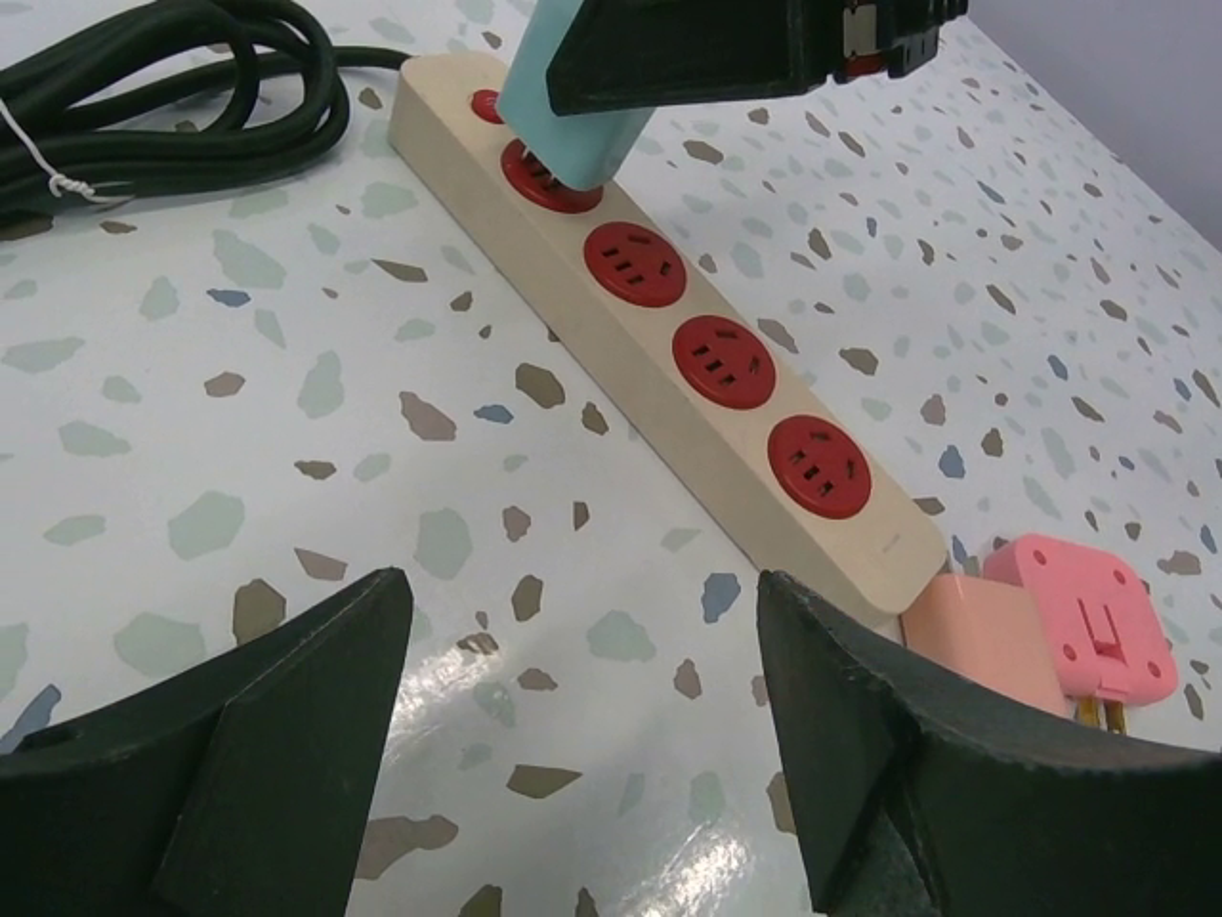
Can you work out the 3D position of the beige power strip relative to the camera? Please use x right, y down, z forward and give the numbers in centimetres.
3.8, -0.9, 23.0
